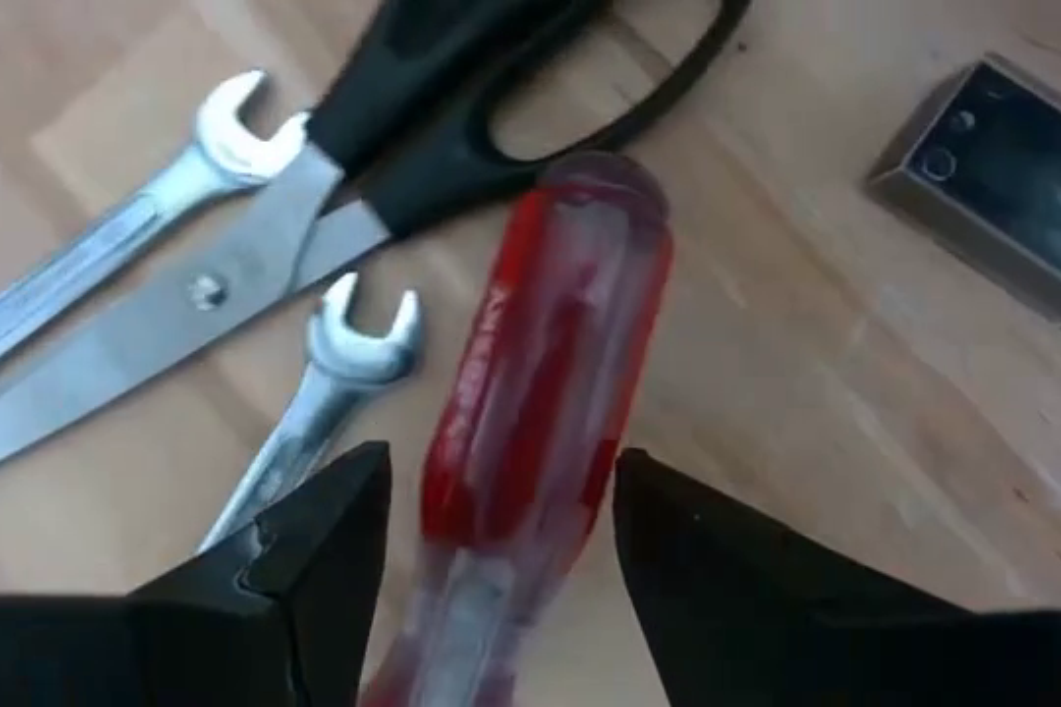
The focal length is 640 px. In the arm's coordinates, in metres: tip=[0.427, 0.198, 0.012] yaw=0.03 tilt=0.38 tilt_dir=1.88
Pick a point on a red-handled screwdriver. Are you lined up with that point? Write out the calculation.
Red-handled screwdriver: at (539, 374)
Spot straight below the gripper: (504, 464)
Offset right in the picture ~ 0.005 m
Offset up in the picture ~ 0.016 m
Picture right, in the arm's axes = (cos(yaw), sin(yaw)) = (cos(0.03), sin(0.03)) = (1.000, 0.030)
Picture up, in the arm's axes = (-sin(yaw), cos(yaw)) = (-0.030, 1.000)
Move = offset right * picture right + offset up * picture up = 0.005 * (1.000, 0.030) + 0.016 * (-0.030, 1.000) = (0.005, 0.016) m
Target = tip + move = (0.427, 0.198) + (0.005, 0.016) = (0.432, 0.214) m
Distance to move = sqrt(0.005**2 + 0.016**2) = 0.017 m
Lined up (within 0.02 m)? 0.017 < 0.02, so yes
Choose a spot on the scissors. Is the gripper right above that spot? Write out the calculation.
Scissors: at (399, 160)
Spot straight below the gripper: (504, 464)
Offset right in the picture ~ -0.020 m
Offset up in the picture ~ 0.057 m
Picture right, in the arm's axes = (cos(yaw), sin(yaw)) = (cos(0.03), sin(0.03)) = (1.000, 0.030)
Picture up, in the arm's axes = (-sin(yaw), cos(yaw)) = (-0.030, 1.000)
Move = offset right * picture right + offset up * picture up = -0.020 * (1.000, 0.030) + 0.057 * (-0.030, 1.000) = (-0.022, 0.056) m
Target = tip + move = (0.427, 0.198) + (-0.022, 0.056) = (0.405, 0.254) m
Distance to move = sqrt((-0.022)**2 + 0.056**2) = 0.060 m
Lined up (within 0.02 m)? 0.060 >= 0.02, so no
